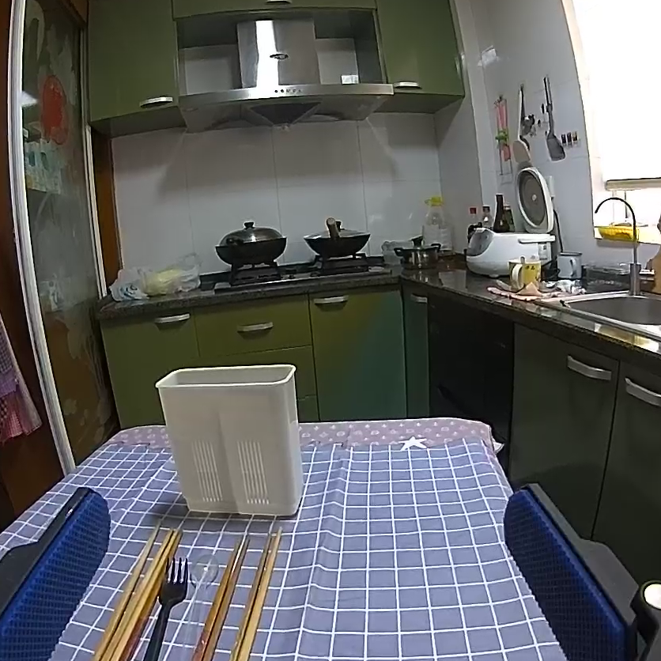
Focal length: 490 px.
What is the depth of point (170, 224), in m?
2.357
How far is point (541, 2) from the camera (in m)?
1.359
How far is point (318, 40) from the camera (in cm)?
221.6
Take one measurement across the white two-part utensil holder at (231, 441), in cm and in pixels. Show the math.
Physical size ≈ 16.9 cm
Opposite edges: (224, 367), (236, 514)
Apparent size = √((236 − 224)² + (514 − 367)²) = 147 px
